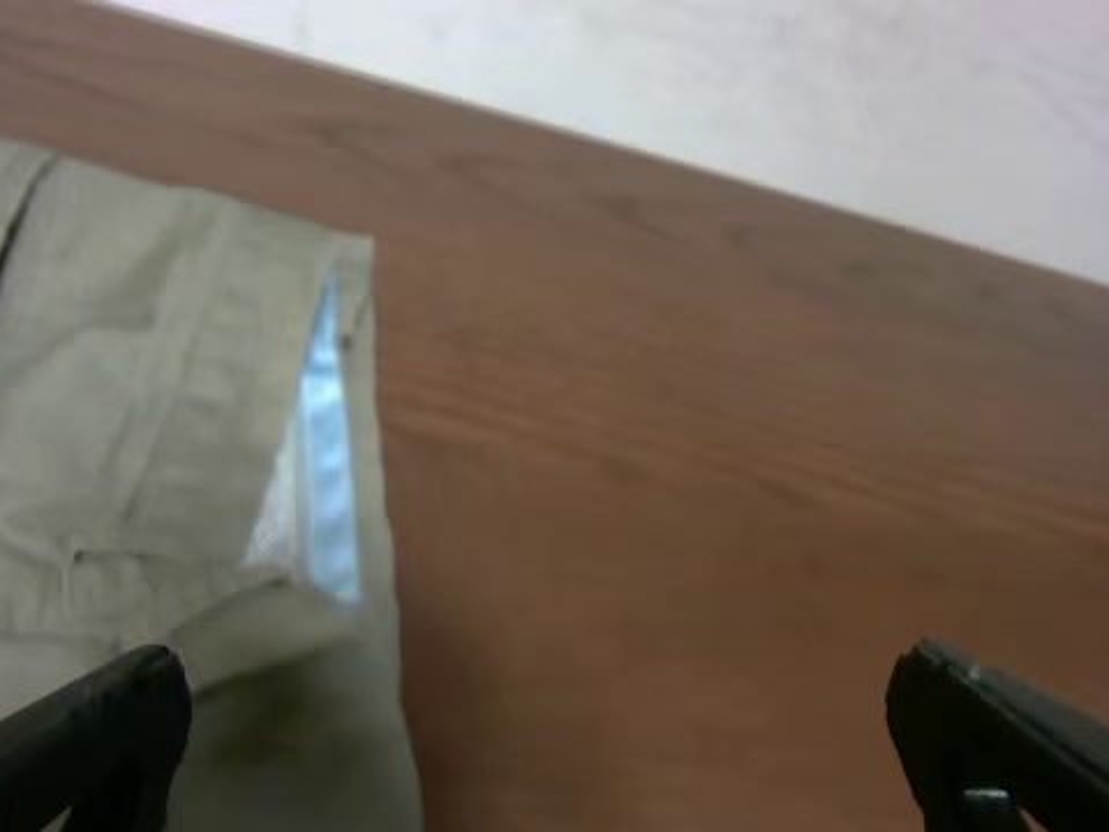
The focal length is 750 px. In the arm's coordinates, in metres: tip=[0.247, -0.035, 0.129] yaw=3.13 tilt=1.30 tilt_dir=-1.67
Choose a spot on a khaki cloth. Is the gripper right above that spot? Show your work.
Khaki cloth: at (56, 308)
Spot straight below the gripper: below the image
Offset right in the image ≈ -0.140 m
Offset up in the image ≈ 0.166 m
Image right, in the arm's axes = (cos(yaw), sin(yaw)) = (cos(3.13), sin(3.13)) = (-1.000, 0.012)
Image up, in the arm's axes = (-sin(yaw), cos(yaw)) = (-0.012, -1.000)
Move = offset right × image right + offset up × image up = -0.140 × (-1.000, 0.012) + 0.166 × (-0.012, -1.000) = (0.138, -0.168) m
New position = tip + move = (0.247, -0.035) + (0.138, -0.168) = (0.385, -0.203) m
Length of the move = √(0.138² + (-0.168)²) = 0.217 m
Lined up (within 0.02 m)? 0.217 ≥ 0.02, so no
